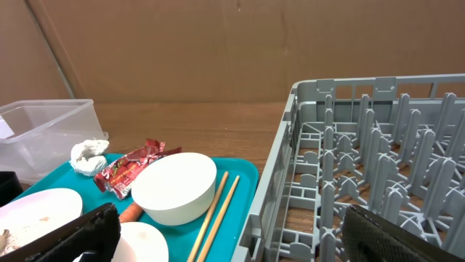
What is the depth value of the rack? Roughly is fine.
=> about 35 centimetres
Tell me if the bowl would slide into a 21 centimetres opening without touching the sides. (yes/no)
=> yes
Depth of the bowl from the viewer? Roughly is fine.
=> about 33 centimetres
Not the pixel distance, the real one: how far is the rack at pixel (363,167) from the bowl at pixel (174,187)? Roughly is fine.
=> about 28 centimetres
